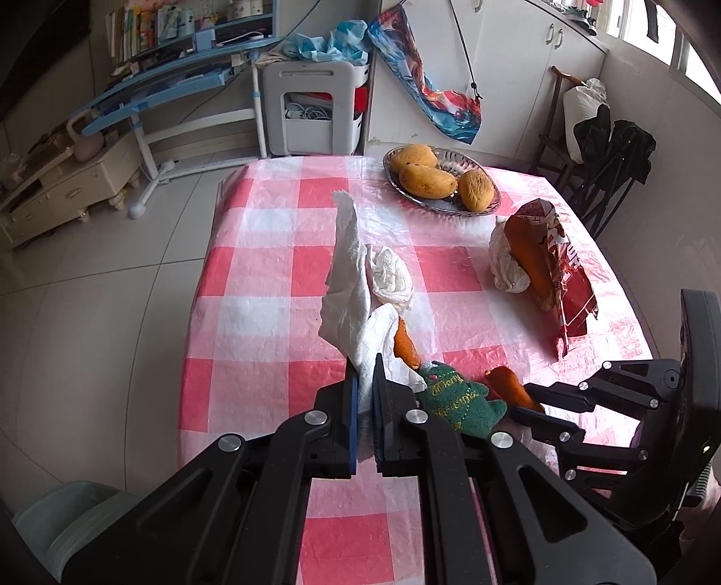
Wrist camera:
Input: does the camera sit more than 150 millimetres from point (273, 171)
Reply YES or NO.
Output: YES
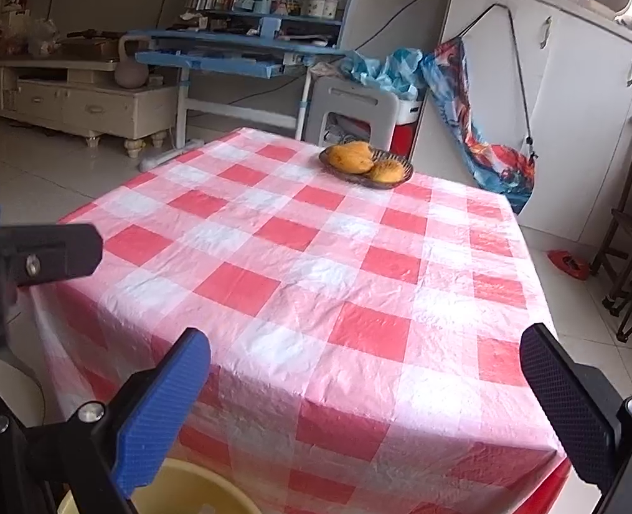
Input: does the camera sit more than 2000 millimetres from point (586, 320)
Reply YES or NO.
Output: NO
